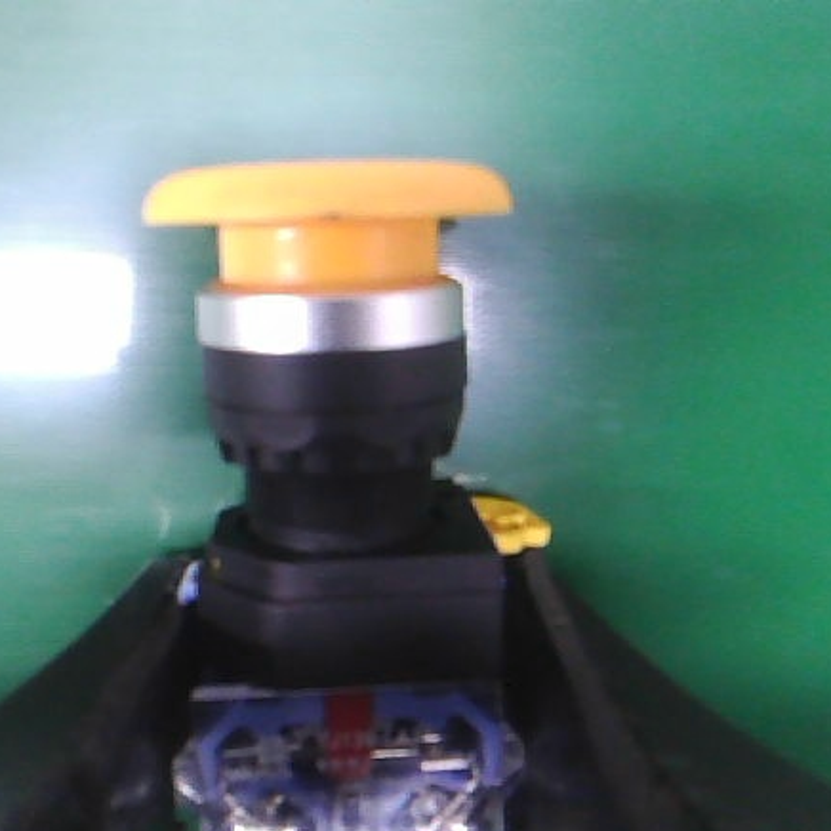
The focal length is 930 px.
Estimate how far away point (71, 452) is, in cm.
12.4
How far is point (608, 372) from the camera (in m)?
0.128
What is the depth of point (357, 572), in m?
0.099
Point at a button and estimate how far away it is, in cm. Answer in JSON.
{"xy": [326, 344], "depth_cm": 9.3}
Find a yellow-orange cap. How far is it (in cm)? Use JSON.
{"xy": [326, 191], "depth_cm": 8.9}
